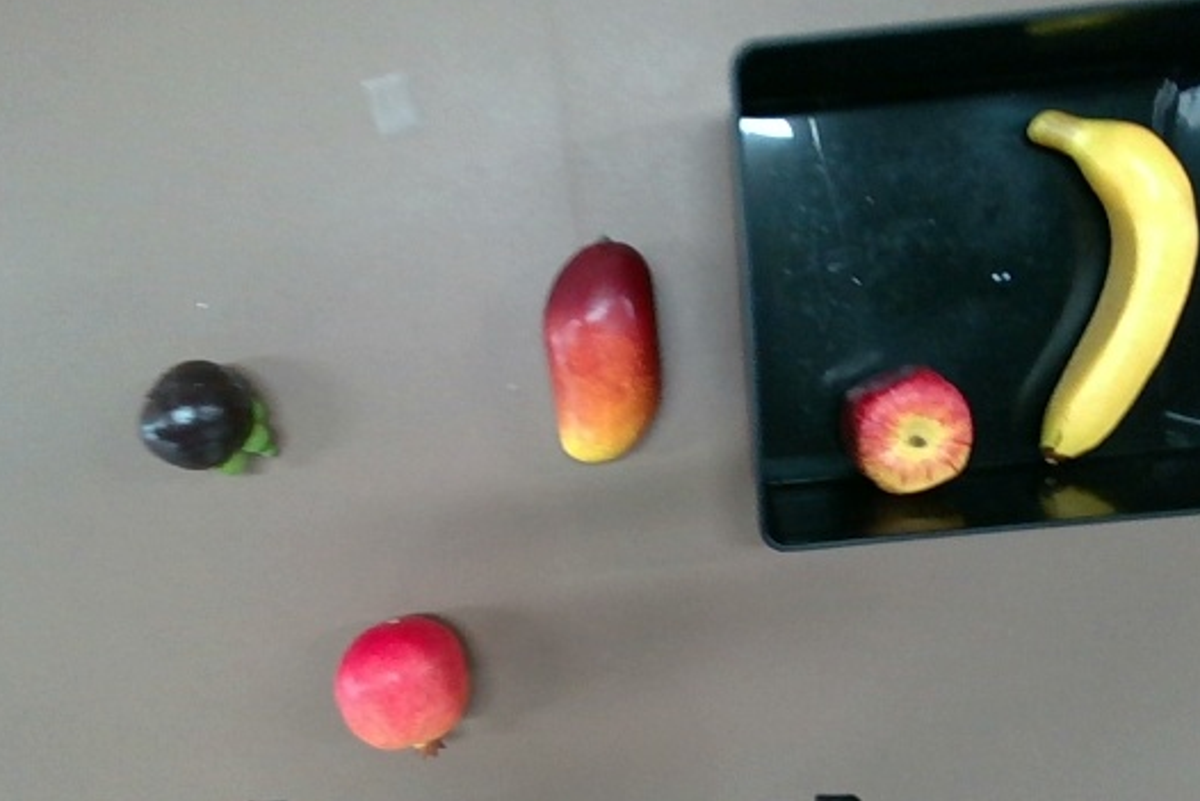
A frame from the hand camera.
Imagine sliding the small dark purple fruit seen at (197,416) to where the red-yellow mango seen at (603,350) is: how far left/right, up/down and forward/back does it go, by the camera's axes? Measure in centimeters. -> Right: 22.4 cm, up: 3.3 cm and back: 1.8 cm.
To head to the round red fruit seen at (402,683), should the red-yellow mango move down or up in the image? -> Down.
Which direction, right or left, gets the round red fruit seen at (402,683) over to the small dark purple fruit seen at (197,416)? -> Left.
width of the red-yellow mango more than 8 cm? -> Nope.
